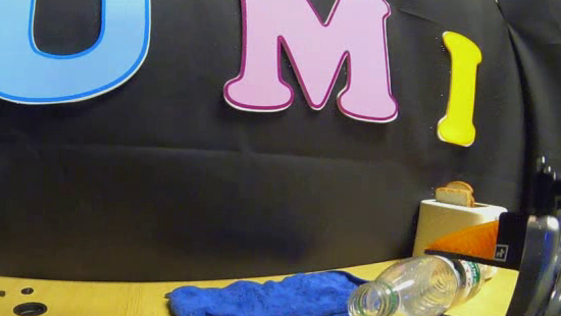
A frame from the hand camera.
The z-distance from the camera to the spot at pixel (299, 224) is 59.8cm.
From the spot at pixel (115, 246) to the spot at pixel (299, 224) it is 33.1cm.
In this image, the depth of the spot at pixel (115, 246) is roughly 48.4cm.
